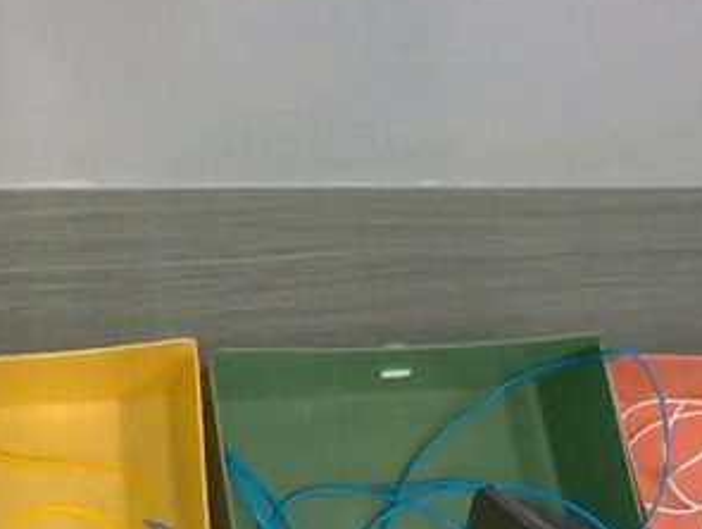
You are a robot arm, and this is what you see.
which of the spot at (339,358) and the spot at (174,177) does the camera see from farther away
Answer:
It would be the spot at (174,177).
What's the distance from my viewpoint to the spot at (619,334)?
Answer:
Close to 52.5 centimetres.
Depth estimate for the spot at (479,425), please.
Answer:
It's 47.0 centimetres away.
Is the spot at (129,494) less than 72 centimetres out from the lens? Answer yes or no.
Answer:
yes
